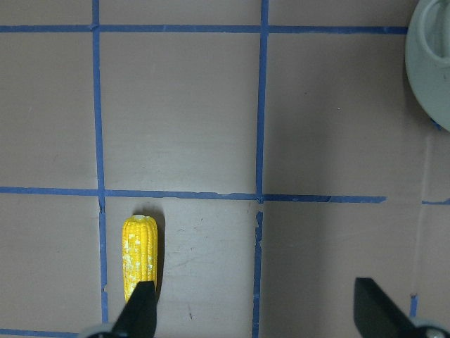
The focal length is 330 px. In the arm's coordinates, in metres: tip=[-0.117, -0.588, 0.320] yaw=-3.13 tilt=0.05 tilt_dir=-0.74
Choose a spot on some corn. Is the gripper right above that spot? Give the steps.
Corn: pixel (139, 232)
Where the gripper would land: (244, 191)
Error right in the image ≈ -0.147 m
Error up in the image ≈ -0.048 m
Image right, in the arm's axes = (cos(yaw), sin(yaw)) = (cos(-3.13), sin(-3.13)) = (-1.000, -0.012)
Image up, in the arm's axes = (-sin(yaw), cos(yaw)) = (0.012, -1.000)
Move = error right × image right + error up × image up = -0.147 × (-1.000, -0.012) + (-0.048) × (0.012, -1.000) = (0.146, 0.050) m
Goal = tip + move = (-0.117, -0.588) + (0.146, 0.050) = (0.029, -0.538) m
Length of the move = √(0.146² + 0.050²) = 0.154 m
Lined up (within 0.02 m)? 0.154 ≥ 0.02, so no
